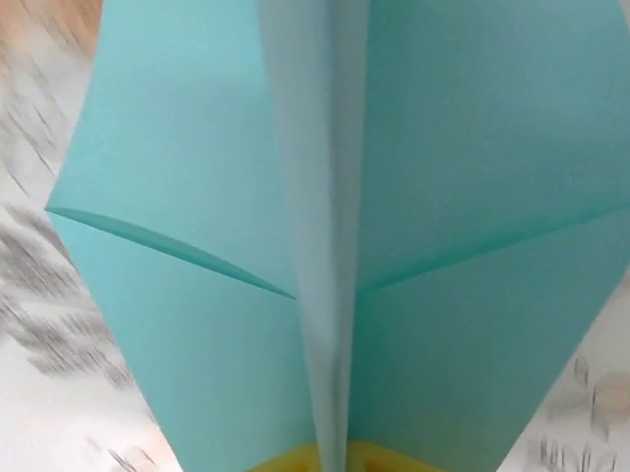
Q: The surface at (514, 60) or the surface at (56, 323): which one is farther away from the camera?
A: The surface at (56, 323).
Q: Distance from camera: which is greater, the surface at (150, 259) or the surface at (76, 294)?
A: The surface at (76, 294).
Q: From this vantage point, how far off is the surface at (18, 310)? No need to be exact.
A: 5 inches.
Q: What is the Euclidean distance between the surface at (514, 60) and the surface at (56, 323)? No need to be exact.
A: 4 inches.
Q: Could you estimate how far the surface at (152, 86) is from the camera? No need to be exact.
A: 4 inches.
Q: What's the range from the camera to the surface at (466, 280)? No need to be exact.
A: 3 inches.
